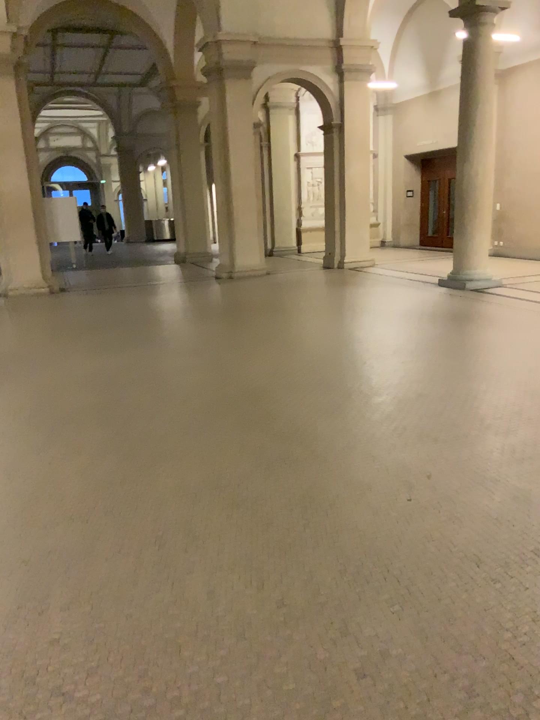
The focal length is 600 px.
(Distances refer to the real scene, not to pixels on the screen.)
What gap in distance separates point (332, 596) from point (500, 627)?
0.61m

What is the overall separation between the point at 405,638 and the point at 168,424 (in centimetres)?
248

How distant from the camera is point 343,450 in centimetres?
366

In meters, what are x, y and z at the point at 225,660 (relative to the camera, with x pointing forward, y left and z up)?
(2.02, 0.15, -1.04)

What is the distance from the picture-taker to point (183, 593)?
7.82 ft

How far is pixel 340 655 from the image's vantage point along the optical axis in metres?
2.02

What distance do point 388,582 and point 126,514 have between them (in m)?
1.35

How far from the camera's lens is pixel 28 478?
3484 mm

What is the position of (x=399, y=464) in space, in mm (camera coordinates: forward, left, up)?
(3422, -748, -642)

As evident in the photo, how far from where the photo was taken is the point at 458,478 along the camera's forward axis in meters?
3.22

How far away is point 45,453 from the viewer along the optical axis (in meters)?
3.84

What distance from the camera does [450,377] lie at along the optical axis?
4898 millimetres

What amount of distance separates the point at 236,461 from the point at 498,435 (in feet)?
5.41

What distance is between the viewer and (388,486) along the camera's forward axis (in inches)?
125

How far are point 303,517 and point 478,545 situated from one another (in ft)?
2.64

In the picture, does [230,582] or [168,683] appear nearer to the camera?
[168,683]

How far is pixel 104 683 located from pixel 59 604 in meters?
0.50

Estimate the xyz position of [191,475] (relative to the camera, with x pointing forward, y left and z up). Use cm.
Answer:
(342, 44, -71)

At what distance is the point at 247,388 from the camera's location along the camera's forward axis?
4918 millimetres
